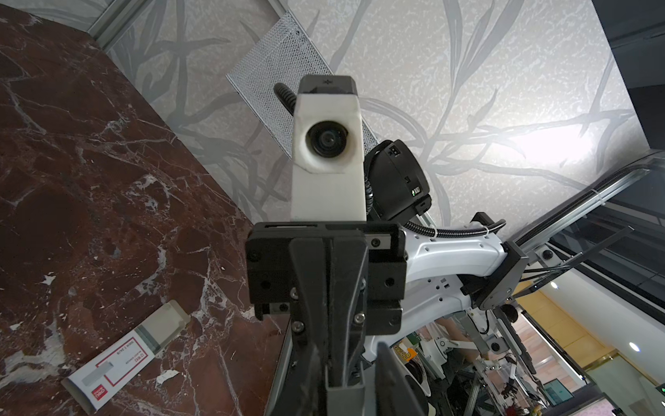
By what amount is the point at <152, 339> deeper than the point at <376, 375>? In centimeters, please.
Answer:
25.2 cm
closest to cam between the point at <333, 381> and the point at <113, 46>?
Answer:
The point at <333, 381>
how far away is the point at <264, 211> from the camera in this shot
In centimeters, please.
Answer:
75.0 cm
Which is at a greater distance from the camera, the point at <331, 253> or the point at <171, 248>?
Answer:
The point at <171, 248>
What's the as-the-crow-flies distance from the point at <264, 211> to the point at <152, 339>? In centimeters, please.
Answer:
44.0 cm
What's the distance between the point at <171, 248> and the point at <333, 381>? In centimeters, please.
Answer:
43.4 cm
